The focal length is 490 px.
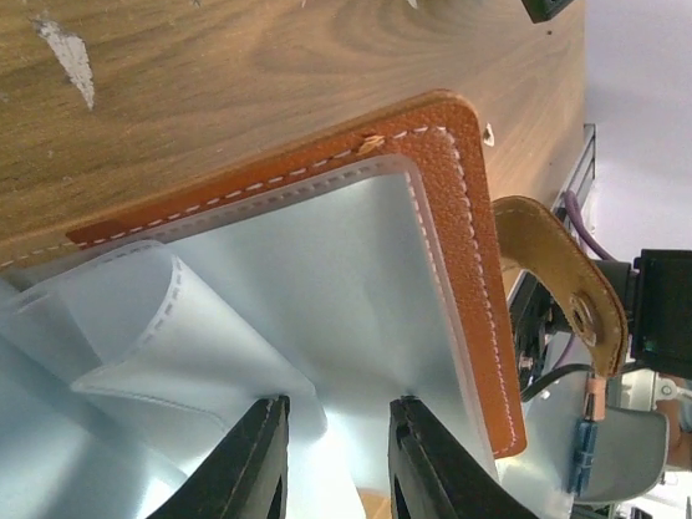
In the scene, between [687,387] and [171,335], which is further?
[687,387]

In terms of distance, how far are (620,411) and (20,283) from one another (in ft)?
3.813

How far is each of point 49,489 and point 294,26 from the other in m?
0.120

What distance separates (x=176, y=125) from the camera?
0.103 meters

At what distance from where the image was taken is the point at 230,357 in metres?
0.082

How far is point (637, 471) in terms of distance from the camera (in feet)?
2.816

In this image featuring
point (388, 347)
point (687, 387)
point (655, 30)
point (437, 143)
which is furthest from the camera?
point (687, 387)

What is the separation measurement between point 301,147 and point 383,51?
12.3cm

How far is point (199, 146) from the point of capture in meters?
0.108

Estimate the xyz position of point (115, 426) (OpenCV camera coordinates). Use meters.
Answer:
(-0.044, 0.031, 0.091)

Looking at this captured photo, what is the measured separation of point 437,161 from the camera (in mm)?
67

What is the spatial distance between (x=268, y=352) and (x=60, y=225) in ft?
0.138

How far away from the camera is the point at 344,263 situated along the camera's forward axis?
77 mm

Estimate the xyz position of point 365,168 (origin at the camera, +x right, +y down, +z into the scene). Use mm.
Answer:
(3, -12, 67)

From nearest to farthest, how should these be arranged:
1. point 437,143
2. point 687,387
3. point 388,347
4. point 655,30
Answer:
point 437,143
point 388,347
point 655,30
point 687,387

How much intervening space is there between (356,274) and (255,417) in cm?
3.0

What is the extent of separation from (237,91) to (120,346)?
6.9cm

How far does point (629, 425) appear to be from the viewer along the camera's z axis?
37.43 inches

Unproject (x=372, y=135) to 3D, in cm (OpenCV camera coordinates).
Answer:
(0.4, -1.6, 6.4)

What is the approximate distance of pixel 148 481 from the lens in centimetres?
9.9

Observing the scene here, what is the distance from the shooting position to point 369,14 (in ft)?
0.530

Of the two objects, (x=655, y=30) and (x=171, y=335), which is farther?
(x=655, y=30)

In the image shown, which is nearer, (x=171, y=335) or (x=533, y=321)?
(x=171, y=335)
